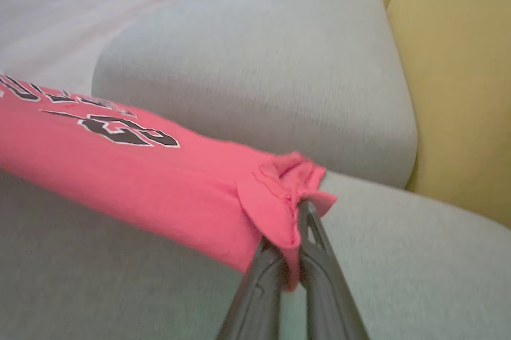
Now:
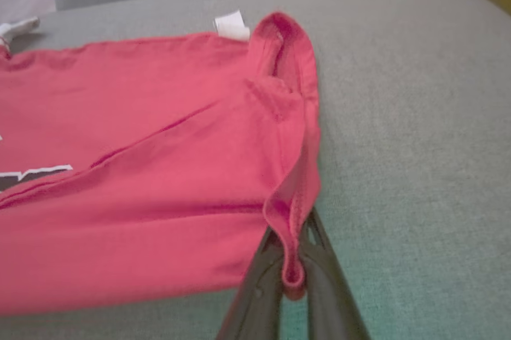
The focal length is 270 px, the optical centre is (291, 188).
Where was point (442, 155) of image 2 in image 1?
out of view
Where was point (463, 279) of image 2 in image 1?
out of view
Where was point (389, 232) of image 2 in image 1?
out of view
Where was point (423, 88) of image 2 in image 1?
out of view
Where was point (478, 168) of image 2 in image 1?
out of view
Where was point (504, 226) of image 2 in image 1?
out of view
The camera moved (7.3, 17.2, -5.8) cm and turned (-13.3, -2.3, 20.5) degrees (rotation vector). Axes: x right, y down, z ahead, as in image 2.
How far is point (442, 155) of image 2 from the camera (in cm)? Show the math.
In image 1: out of view, so can't triangulate
Estimated depth: about 17.9 cm
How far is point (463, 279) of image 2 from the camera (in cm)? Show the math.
In image 1: out of view, so can't triangulate
Estimated depth: about 14.4 cm
